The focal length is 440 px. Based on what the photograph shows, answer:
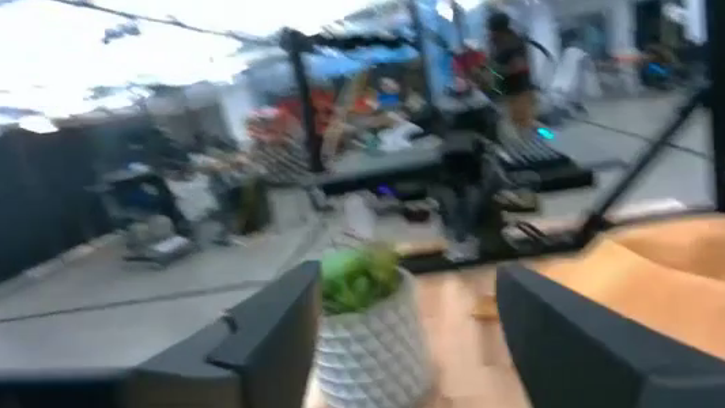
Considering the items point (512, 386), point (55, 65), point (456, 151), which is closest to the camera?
point (512, 386)

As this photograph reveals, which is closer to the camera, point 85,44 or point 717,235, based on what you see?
point 717,235

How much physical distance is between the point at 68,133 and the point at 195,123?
109.7 cm

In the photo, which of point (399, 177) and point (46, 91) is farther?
point (46, 91)

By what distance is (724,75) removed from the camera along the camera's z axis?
1.989 ft

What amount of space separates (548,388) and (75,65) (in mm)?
4841

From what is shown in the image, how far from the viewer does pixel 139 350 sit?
7.463 ft

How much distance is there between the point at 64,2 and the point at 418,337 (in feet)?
15.083

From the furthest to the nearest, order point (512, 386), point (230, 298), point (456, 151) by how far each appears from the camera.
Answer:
point (230, 298), point (456, 151), point (512, 386)

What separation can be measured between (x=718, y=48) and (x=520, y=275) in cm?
71.9

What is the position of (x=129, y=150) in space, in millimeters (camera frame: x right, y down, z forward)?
(-2243, -518, 4260)

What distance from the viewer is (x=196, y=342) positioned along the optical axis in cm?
6.5

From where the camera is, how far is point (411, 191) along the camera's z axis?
61.5 cm

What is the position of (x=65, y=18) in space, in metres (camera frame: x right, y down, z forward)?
(-2.570, -1.609, 3.814)

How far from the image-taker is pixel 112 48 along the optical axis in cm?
398.9

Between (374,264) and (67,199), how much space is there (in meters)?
4.593

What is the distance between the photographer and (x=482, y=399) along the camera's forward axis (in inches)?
16.09

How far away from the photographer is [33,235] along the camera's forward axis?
402.9 cm

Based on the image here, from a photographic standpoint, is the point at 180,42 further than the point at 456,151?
Yes

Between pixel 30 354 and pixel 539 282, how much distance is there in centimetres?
315.0

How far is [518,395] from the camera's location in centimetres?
40.2

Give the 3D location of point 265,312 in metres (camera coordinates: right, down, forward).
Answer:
(-0.017, 0.019, 0.077)

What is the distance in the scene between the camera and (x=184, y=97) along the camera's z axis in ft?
13.915
